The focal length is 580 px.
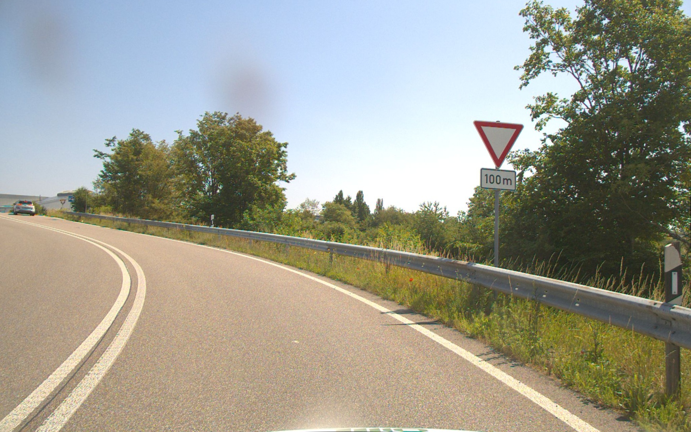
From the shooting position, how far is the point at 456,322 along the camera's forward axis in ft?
26.7

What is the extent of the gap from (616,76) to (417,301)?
19.3ft

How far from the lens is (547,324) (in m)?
7.57

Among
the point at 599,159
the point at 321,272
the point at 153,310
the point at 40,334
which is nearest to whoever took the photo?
the point at 40,334

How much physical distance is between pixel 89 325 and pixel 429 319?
4.78 metres

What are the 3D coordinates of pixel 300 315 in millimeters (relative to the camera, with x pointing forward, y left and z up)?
(8744, 765, -1477)

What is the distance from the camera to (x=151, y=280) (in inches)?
515

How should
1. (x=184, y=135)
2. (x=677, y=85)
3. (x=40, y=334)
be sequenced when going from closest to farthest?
(x=40, y=334)
(x=677, y=85)
(x=184, y=135)

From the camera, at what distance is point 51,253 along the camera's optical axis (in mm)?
19825

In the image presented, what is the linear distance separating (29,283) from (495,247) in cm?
1002

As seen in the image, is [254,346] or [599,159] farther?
[599,159]

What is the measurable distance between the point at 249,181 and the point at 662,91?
2743 centimetres

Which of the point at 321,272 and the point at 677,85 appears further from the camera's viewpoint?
the point at 321,272

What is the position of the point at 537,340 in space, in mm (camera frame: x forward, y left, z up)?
(6322, -2028, -1321)

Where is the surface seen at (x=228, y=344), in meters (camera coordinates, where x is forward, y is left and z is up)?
(6.76, 1.43, -1.46)

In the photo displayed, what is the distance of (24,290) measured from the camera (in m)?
11.3

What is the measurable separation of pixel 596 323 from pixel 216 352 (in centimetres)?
404

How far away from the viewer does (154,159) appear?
5308cm

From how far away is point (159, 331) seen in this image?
7634mm

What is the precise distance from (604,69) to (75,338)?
11.6m

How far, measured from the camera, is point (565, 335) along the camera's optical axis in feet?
24.0

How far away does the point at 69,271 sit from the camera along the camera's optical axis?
48.2ft

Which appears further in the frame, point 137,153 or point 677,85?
point 137,153
